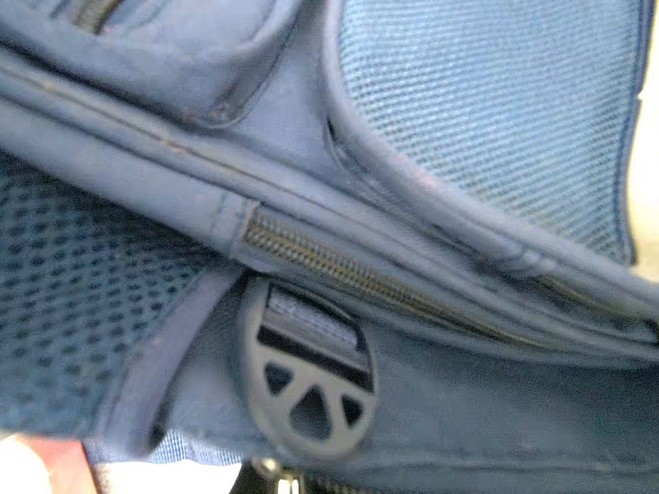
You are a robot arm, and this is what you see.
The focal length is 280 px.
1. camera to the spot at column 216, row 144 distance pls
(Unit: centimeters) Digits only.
5.8
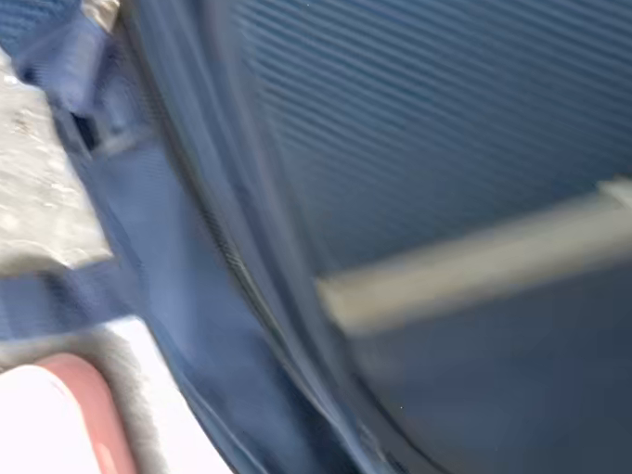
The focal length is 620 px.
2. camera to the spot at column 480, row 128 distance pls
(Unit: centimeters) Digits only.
15.0
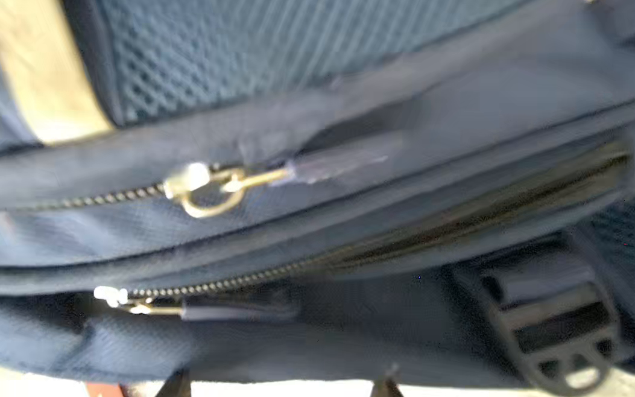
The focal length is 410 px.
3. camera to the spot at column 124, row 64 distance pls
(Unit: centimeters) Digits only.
5.0
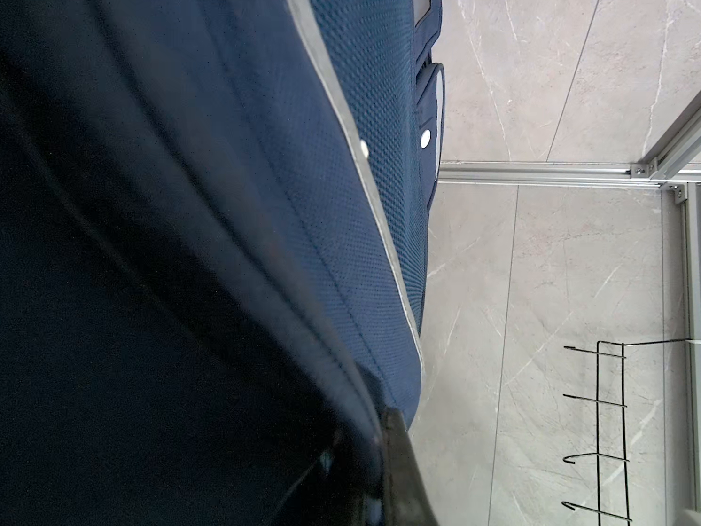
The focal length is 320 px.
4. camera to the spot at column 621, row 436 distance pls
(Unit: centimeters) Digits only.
50.1
